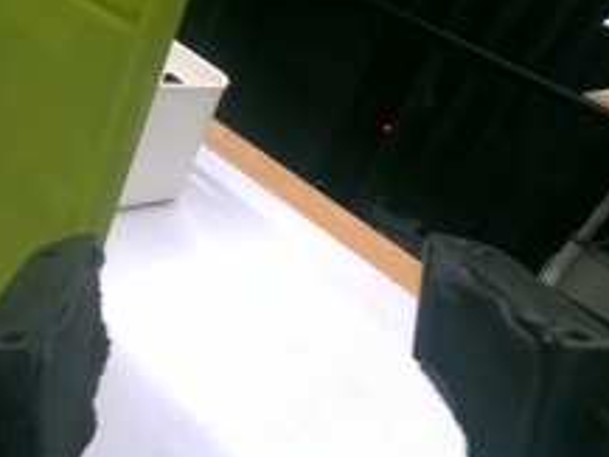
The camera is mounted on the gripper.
From the camera, how far is the case at pixel (37,102) (m)? 0.151 m or so.
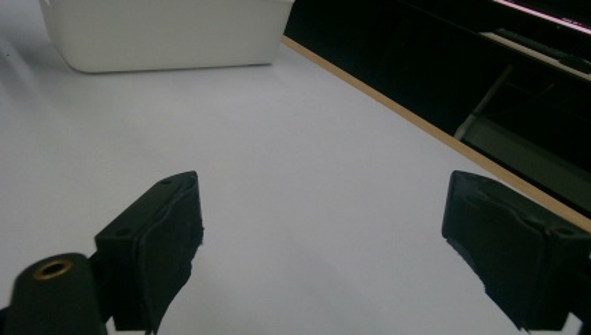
From the camera, how far is the bin at pixel (167,31) (m)? 0.319 m or so.
